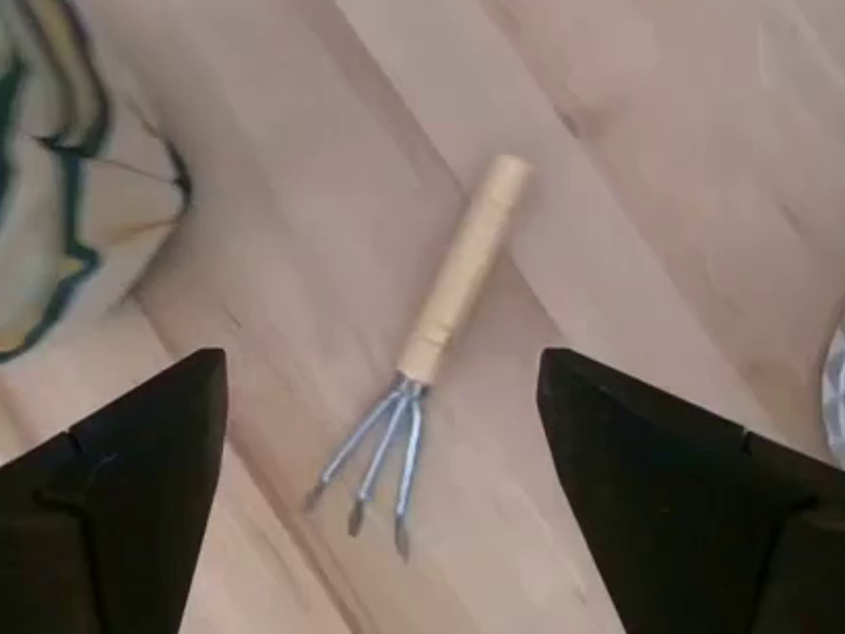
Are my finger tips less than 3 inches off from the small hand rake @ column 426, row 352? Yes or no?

no

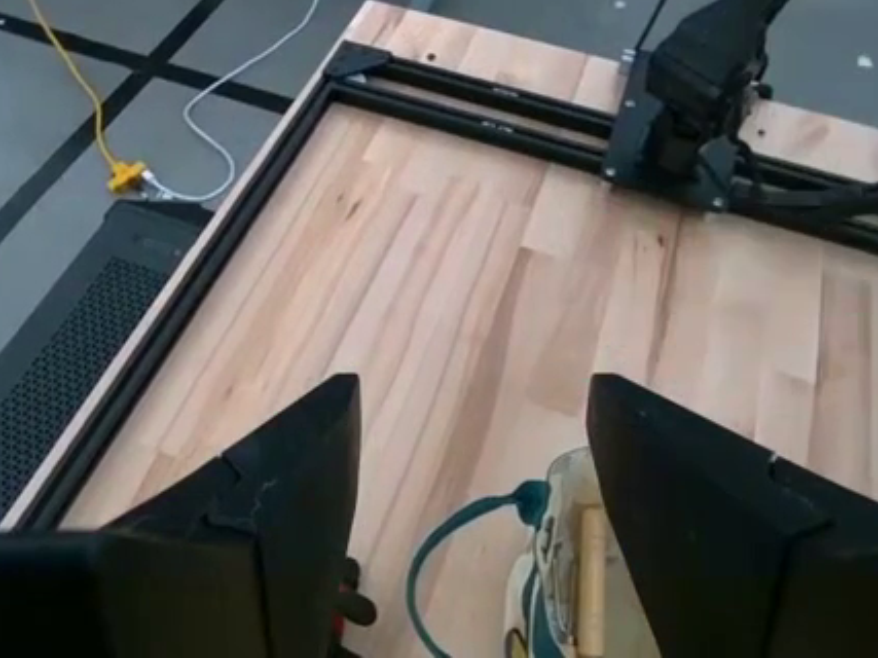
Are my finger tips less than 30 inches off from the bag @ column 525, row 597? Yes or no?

yes

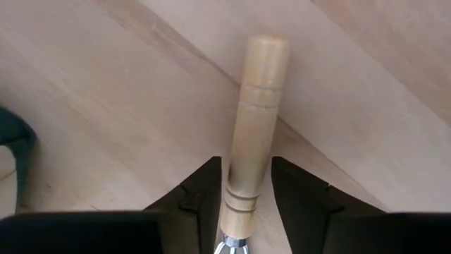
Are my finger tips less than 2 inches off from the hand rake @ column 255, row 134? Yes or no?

yes

